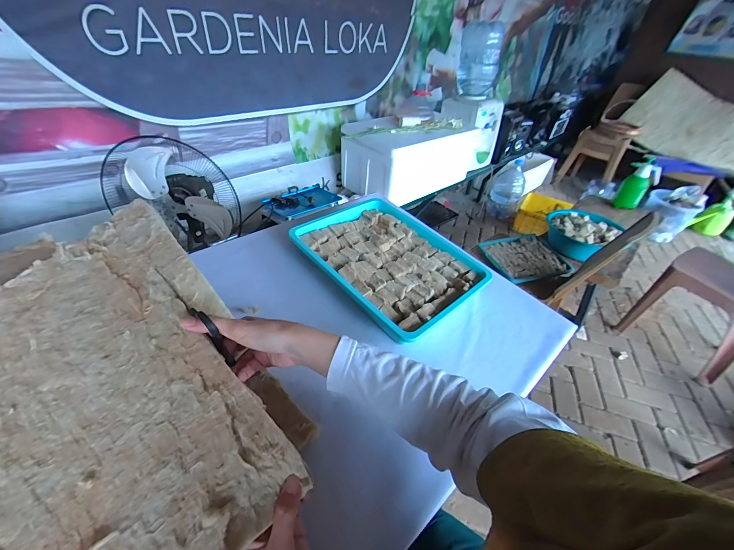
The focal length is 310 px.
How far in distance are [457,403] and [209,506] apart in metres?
0.250

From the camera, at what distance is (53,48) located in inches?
38.65

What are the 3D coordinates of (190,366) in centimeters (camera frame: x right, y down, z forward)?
(-19.8, 10.3, 34.8)

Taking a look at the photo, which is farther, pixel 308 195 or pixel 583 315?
pixel 583 315

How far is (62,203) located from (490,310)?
1.507 m

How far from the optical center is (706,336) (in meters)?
1.585

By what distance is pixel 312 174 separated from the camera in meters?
1.762

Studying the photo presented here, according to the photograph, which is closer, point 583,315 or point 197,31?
point 197,31

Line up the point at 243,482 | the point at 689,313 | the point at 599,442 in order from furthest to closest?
the point at 689,313
the point at 599,442
the point at 243,482

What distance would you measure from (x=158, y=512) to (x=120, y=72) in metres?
1.429

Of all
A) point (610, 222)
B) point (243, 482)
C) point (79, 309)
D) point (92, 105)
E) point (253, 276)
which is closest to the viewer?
point (243, 482)

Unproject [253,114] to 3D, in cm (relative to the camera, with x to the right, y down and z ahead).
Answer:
(-52.9, -74.6, 143.9)

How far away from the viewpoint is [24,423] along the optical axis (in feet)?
1.065

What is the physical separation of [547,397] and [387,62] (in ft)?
6.453

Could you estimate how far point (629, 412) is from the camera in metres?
1.347

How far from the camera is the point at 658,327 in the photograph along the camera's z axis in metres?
1.639

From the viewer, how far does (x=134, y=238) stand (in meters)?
0.455

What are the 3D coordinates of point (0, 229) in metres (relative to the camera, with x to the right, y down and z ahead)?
(-1.217, -0.152, 1.030)

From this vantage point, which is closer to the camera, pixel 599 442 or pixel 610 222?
pixel 599 442

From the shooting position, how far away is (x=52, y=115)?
1.063m

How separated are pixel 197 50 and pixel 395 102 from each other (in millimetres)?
1132

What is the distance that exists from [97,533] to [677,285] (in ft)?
7.266

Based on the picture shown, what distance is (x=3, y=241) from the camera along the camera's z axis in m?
1.038
